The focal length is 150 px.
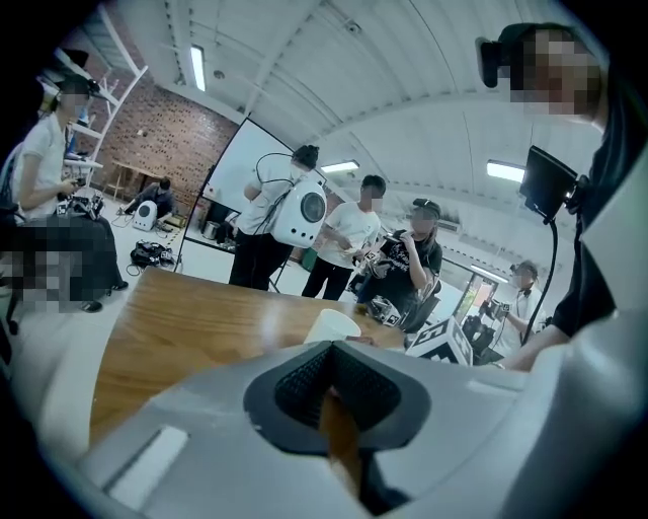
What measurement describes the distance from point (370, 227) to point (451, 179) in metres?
2.217

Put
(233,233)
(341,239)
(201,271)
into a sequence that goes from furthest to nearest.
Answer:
(233,233) > (201,271) > (341,239)

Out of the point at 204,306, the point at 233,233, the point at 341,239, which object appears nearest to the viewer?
the point at 204,306

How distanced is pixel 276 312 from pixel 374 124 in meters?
2.898

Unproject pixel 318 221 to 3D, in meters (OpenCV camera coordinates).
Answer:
(-0.065, -0.266, 0.958)

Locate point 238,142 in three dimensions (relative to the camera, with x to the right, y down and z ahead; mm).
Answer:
(-874, -1172, 1128)

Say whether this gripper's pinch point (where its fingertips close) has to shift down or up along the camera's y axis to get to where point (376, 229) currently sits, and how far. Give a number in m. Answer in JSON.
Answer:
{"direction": "up", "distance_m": 0.380}

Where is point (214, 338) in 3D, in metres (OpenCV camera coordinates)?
(-0.192, 0.126, 0.207)

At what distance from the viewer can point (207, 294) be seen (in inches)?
11.36

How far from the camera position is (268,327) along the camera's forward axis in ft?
1.029

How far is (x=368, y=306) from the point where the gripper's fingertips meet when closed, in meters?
0.702

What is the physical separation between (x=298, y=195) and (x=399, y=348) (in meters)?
0.941

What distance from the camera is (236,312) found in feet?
0.974

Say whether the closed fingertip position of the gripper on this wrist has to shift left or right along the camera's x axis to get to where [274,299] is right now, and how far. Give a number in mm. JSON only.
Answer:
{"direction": "left", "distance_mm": 172}

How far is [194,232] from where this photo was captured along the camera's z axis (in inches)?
98.75

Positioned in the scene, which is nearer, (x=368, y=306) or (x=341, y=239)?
(x=368, y=306)

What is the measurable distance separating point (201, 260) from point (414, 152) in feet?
12.186

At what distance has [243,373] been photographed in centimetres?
6.2

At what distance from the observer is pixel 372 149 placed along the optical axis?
2.511 meters

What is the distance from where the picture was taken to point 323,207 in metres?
0.945

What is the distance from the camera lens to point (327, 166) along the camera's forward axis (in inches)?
121.04

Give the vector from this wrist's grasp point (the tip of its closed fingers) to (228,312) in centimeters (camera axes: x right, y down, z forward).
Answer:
(-22.1, 5.2, 17.3)

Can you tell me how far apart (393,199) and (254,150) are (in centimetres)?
379.2

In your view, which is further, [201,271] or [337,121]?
[337,121]

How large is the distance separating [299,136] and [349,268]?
3.529 m

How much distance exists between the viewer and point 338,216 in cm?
137.5

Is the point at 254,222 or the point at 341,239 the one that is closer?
the point at 254,222
